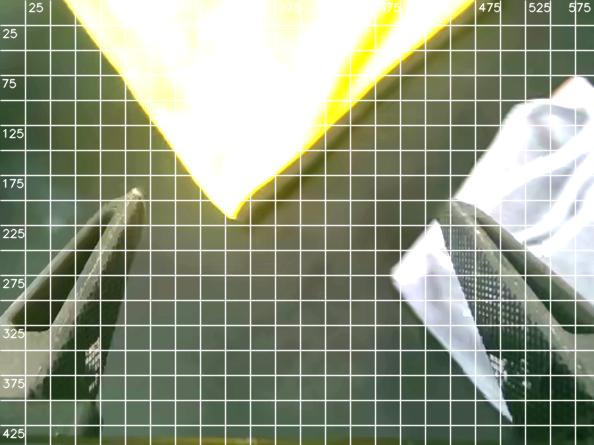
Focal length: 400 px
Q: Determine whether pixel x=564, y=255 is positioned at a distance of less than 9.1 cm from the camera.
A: no
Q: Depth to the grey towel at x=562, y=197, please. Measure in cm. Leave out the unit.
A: 22.6
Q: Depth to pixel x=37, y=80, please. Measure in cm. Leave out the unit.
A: 25.9
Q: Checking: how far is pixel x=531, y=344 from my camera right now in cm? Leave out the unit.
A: 8.5
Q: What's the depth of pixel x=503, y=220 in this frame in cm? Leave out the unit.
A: 23.1
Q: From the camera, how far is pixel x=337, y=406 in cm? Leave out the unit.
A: 23.9
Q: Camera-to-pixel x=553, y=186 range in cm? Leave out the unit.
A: 22.9
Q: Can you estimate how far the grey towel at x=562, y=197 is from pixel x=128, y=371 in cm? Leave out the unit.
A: 26.5
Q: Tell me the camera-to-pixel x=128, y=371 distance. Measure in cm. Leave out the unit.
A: 23.3
